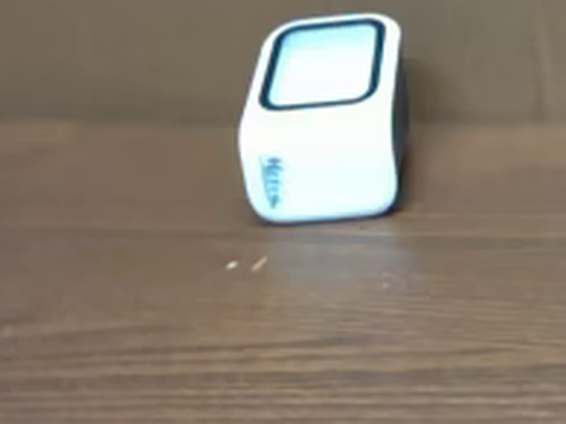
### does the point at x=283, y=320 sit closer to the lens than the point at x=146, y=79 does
yep

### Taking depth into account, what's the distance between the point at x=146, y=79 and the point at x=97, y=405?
38.3 cm

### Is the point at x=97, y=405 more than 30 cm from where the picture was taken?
yep

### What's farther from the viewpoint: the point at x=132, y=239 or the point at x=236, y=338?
the point at x=132, y=239

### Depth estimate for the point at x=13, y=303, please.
56.4 cm

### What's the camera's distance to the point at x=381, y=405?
40.6 cm

